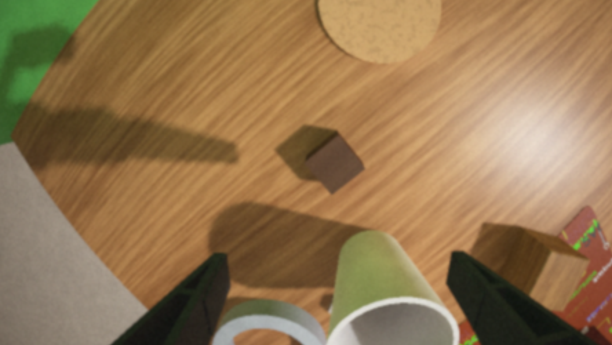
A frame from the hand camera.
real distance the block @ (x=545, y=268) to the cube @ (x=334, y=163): 18.2 cm
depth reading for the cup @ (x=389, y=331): 22.1 cm
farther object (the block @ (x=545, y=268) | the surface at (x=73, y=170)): the surface at (x=73, y=170)
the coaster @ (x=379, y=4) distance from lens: 22.3 cm
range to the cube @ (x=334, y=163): 22.7 cm
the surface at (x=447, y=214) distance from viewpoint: 26.1 cm
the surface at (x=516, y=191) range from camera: 25.3 cm
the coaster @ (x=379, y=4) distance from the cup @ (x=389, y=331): 23.2 cm
